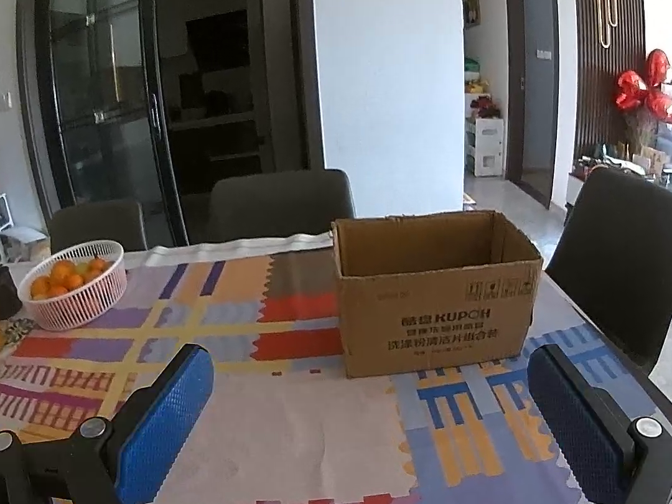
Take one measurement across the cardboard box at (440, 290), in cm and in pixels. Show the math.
Physical size ≈ 20.3 cm
Edges: (435, 214), (446, 366)
Size in pixels = √((446 - 435)² + (366 - 214)²) = 152 px
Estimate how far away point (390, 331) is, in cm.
41.8
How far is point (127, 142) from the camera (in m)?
1.53
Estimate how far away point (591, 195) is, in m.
0.87
